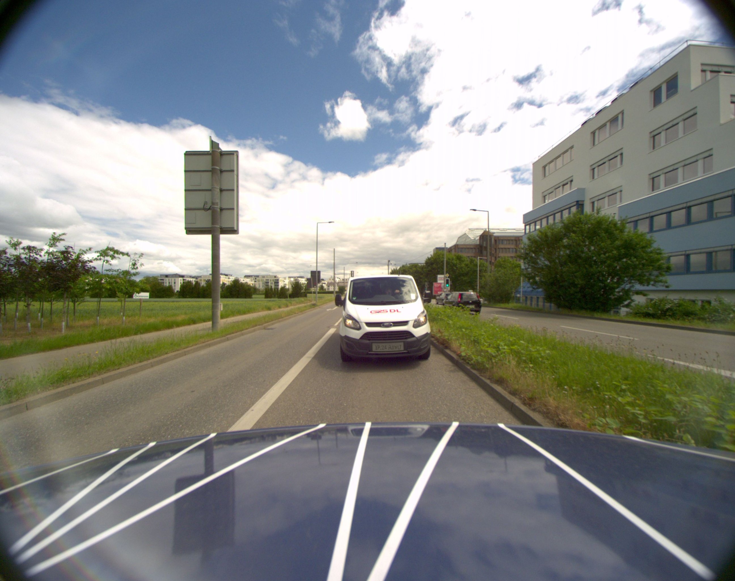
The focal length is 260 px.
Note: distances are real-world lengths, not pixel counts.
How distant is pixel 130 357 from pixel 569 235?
21491mm

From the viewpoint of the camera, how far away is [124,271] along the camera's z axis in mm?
17682

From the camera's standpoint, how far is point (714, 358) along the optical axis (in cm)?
605

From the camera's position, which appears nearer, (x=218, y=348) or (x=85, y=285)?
(x=218, y=348)

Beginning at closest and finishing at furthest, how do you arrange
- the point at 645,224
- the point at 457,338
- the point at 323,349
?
the point at 457,338 → the point at 323,349 → the point at 645,224

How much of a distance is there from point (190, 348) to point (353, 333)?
5.17 m

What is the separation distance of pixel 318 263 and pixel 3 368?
82.1 feet

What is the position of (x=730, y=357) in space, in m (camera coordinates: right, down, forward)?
(8.50, 1.49, 6.06)

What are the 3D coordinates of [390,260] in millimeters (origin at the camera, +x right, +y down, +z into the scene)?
(3374, -5074, 39450)

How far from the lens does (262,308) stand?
103 ft

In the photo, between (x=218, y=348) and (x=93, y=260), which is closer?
(x=218, y=348)

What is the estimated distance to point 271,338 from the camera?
31.4ft

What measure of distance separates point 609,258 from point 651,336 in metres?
5.72

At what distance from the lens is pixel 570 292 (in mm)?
15334

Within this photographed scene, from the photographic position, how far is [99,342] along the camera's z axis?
11.8 meters

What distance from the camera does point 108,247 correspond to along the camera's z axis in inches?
680

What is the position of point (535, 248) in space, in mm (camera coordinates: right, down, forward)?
(10953, -2951, 16940)

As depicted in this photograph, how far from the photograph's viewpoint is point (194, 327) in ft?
57.2

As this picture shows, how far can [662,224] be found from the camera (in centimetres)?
2441

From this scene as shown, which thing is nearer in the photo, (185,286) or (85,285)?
(85,285)

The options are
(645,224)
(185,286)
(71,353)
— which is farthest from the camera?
(185,286)

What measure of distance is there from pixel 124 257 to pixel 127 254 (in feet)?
0.91

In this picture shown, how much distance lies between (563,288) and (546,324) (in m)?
5.81
